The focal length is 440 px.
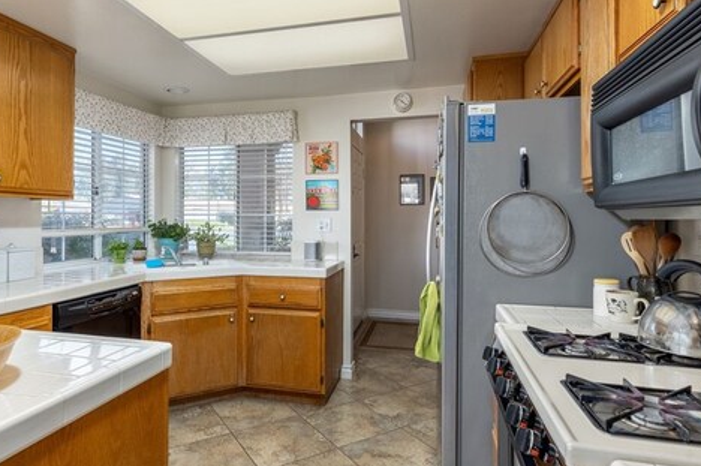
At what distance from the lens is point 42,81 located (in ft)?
7.08

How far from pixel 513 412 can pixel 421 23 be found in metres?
1.80

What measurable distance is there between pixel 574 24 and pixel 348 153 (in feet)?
6.09

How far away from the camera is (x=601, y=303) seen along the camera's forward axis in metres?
1.59

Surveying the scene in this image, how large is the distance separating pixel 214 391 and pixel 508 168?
2279 millimetres

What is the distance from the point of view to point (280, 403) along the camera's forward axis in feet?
9.61

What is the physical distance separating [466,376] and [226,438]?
1437 millimetres

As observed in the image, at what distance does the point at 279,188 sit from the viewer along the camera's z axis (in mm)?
3637

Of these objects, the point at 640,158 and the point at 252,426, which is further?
the point at 252,426

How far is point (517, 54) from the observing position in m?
2.56

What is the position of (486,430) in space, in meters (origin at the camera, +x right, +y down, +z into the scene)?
(0.52, 0.77, 1.80)

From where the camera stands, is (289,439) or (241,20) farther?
(289,439)

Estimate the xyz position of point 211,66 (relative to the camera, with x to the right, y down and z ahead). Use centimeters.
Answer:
(-87, -104, 263)

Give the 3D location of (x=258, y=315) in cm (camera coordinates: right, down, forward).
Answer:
(-63, 55, 294)

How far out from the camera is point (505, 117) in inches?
69.9

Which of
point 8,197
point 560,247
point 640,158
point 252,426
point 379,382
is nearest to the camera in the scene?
point 640,158

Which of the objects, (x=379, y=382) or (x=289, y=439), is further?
(x=379, y=382)

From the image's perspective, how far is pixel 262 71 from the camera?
2715mm

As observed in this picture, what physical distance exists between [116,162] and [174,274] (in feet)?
3.90

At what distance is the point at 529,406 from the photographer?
103cm

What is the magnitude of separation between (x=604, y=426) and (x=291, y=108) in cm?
314

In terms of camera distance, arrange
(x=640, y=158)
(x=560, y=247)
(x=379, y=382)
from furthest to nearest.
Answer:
1. (x=379, y=382)
2. (x=560, y=247)
3. (x=640, y=158)

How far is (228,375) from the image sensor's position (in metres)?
2.90
